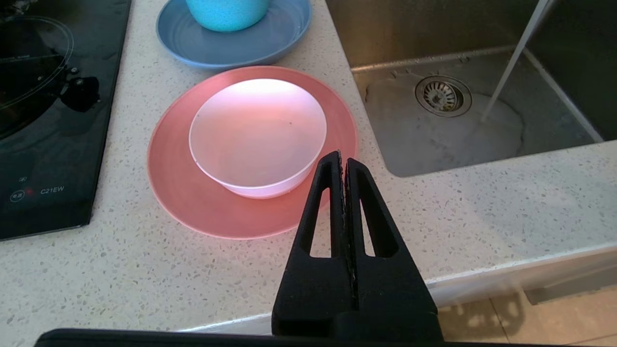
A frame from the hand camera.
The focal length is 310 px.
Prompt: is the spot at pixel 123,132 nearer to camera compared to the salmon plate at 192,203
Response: No

